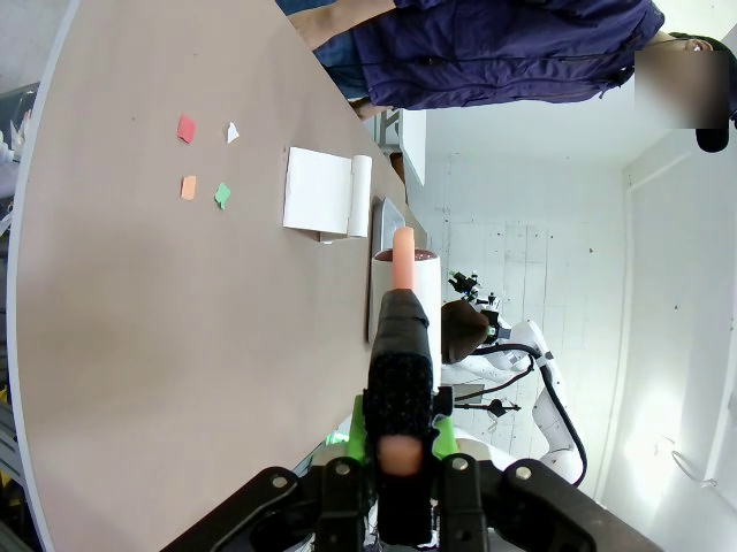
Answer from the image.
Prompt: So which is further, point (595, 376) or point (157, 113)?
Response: Point (595, 376)

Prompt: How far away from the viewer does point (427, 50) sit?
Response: Approximately 28.0 inches

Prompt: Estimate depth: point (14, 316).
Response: Approximately 6.7 inches

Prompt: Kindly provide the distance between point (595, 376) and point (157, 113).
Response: Approximately 166.1 inches

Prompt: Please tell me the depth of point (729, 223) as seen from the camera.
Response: Approximately 72.5 inches

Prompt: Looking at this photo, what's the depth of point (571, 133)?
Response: Approximately 124.9 inches

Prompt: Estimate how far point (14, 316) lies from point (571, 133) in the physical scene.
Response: Approximately 150.0 inches

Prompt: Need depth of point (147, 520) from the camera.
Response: Approximately 10.4 inches

